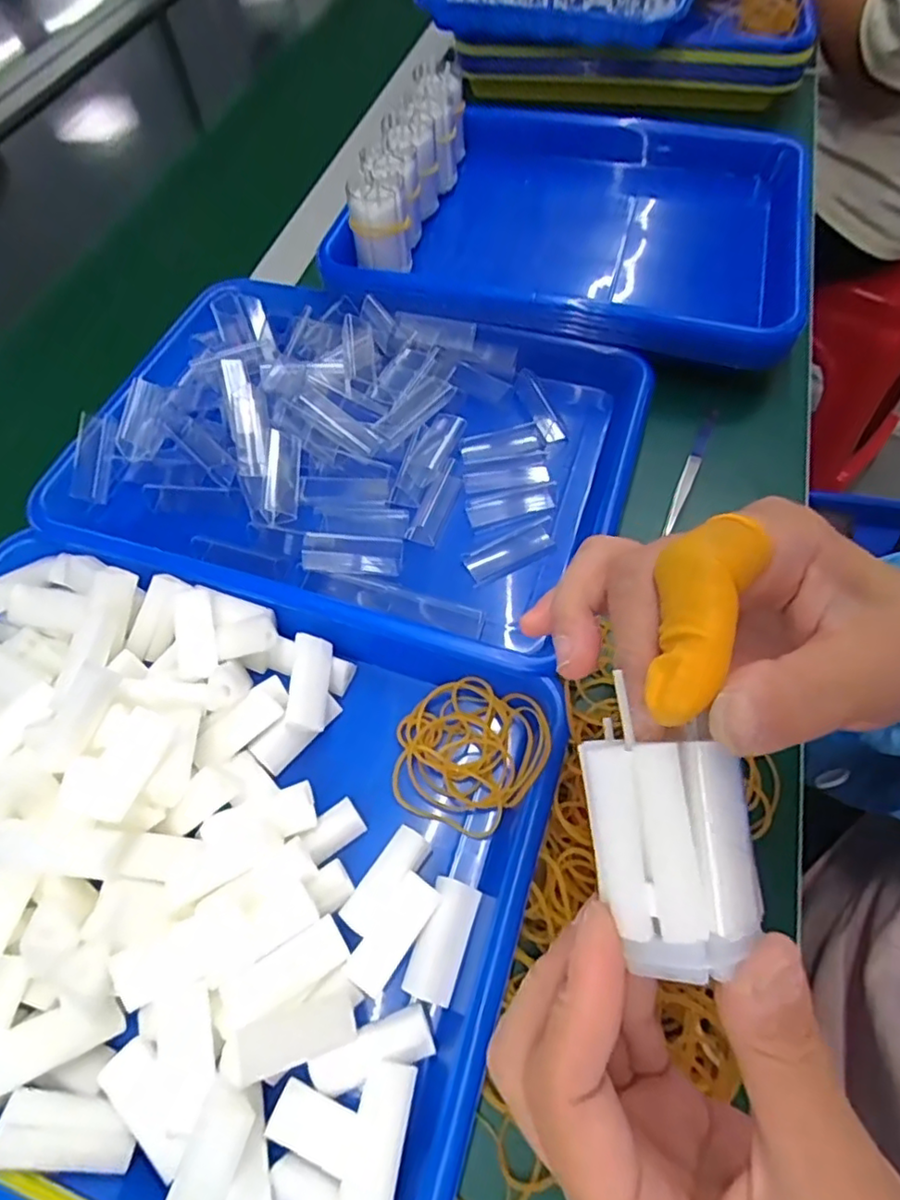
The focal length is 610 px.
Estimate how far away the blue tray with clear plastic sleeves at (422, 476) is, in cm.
39.0
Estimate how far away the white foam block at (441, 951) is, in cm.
25.1
